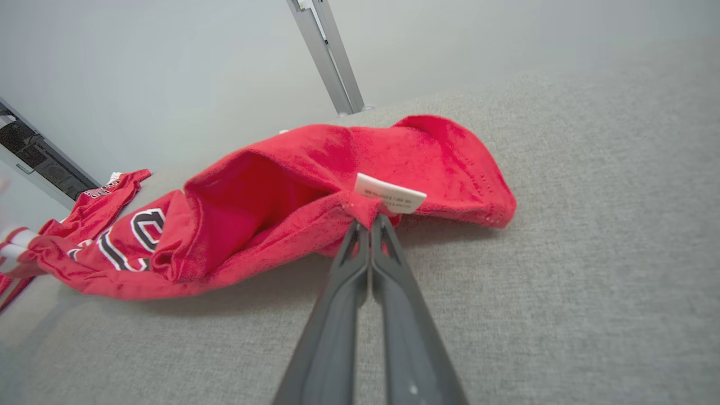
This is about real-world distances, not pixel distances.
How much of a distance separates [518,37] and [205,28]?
0.658 m

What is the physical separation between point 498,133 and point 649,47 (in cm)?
18.8

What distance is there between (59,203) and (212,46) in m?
0.655

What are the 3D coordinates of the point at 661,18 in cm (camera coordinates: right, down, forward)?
(55.0, -33.8, 46.5)

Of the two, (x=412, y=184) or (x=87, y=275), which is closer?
(x=412, y=184)

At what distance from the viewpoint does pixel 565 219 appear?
14.5cm

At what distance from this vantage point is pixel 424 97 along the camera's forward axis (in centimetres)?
31.4

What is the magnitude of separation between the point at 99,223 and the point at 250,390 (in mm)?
375

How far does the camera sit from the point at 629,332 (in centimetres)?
10.4

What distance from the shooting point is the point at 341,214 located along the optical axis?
11.5 centimetres

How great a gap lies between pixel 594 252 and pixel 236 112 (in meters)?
0.803

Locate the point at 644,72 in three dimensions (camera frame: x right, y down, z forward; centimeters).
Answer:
(23.3, -10.7, 21.5)

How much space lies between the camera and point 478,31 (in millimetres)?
533

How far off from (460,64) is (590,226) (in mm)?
546

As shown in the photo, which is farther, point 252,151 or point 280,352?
point 280,352

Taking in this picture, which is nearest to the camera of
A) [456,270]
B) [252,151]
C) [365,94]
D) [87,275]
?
[252,151]

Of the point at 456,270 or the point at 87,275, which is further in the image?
the point at 87,275

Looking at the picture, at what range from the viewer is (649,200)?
13.7 cm

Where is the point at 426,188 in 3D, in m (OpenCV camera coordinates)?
(0.038, -0.008, 0.159)

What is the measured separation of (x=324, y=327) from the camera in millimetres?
62

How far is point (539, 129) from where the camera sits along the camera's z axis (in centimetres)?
20.3

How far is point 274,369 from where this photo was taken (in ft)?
0.468

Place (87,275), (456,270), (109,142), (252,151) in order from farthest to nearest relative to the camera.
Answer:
(109,142)
(87,275)
(456,270)
(252,151)
